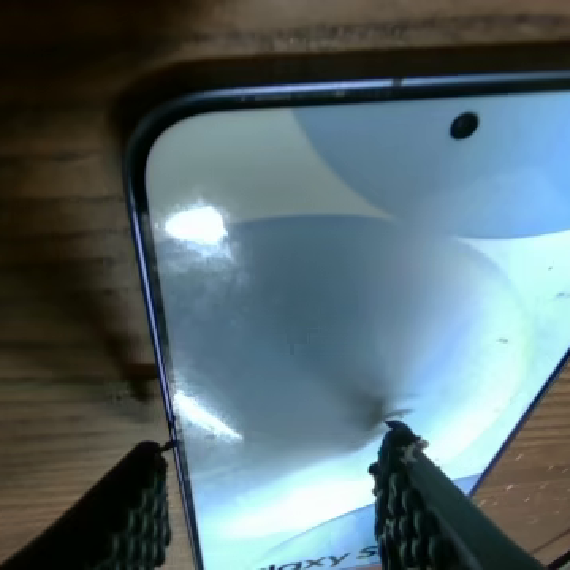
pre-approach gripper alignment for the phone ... right by 20 millimeters and up by 52 millimeters
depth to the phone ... 67 millimeters
